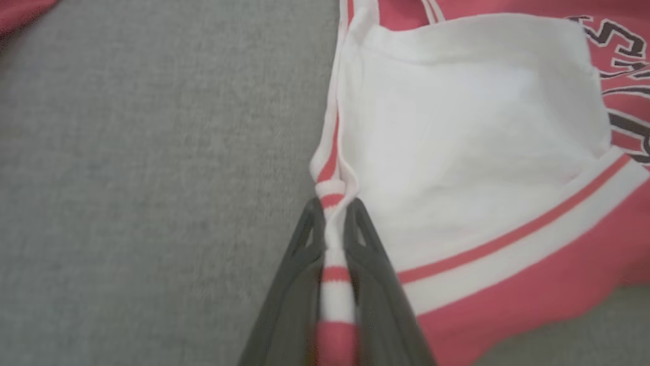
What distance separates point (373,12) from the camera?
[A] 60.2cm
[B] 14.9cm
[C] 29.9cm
B

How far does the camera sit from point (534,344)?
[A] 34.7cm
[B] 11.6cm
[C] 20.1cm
B

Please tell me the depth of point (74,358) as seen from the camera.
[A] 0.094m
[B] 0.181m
A

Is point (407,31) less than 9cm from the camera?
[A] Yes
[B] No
B

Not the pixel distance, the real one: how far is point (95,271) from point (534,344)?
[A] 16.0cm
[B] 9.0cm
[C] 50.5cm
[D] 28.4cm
A

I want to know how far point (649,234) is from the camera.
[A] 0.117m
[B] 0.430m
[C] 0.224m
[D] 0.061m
A

